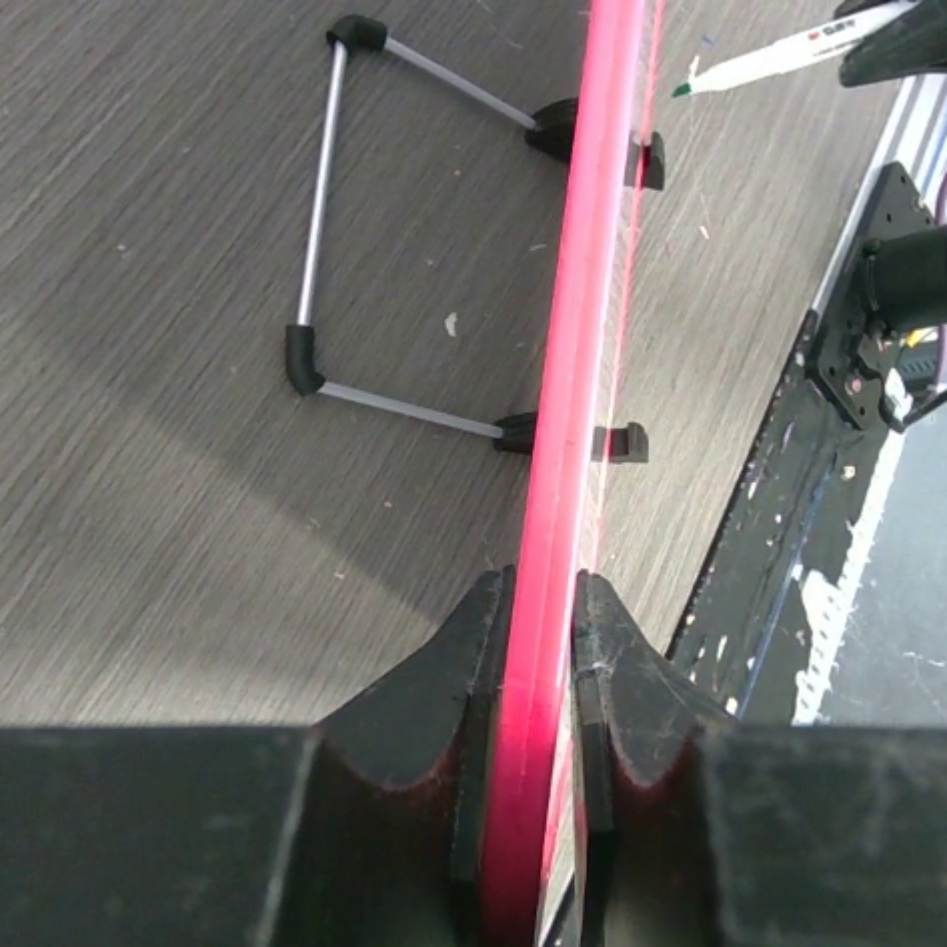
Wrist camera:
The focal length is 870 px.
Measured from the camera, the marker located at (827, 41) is 275 millimetres away.
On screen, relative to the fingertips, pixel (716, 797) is lower.
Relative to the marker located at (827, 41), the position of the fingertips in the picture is lower.
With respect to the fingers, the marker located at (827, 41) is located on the right.
